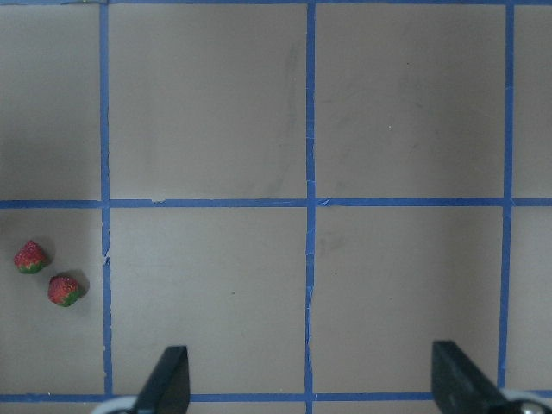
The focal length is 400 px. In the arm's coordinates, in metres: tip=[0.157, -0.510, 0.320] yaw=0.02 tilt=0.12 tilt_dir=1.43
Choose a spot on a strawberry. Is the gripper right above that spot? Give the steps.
Strawberry: at (29, 260)
Where the gripper would land: (285, 261)
Gap right in the image ≈ -0.289 m
Gap up in the image ≈ 0.010 m
Image right, in the arm's axes = (cos(yaw), sin(yaw)) = (cos(0.02), sin(0.02)) = (1.000, 0.020)
Image up, in the arm's axes = (-sin(yaw), cos(yaw)) = (-0.020, 1.000)
Move = gap right × image right + gap up × image up = -0.289 × (1.000, 0.020) + 0.010 × (-0.020, 1.000) = (-0.289, 0.004) m
Target = tip + move = (0.157, -0.510) + (-0.289, 0.004) = (-0.132, -0.506) m
Distance to move = √((-0.289)² + 0.004²) = 0.289 m
Lined up (within 0.02 m)? 0.289 ≥ 0.02, so no
